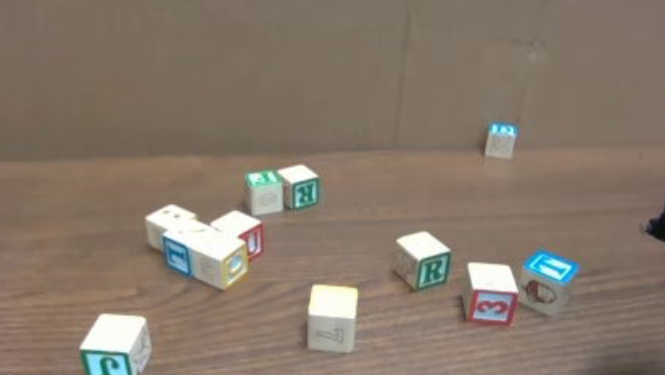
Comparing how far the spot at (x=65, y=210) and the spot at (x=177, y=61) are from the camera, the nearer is the spot at (x=65, y=210).
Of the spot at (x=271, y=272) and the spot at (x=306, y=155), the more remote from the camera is the spot at (x=306, y=155).
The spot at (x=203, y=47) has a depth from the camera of 0.581 metres.
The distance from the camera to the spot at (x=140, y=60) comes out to 0.584 metres.
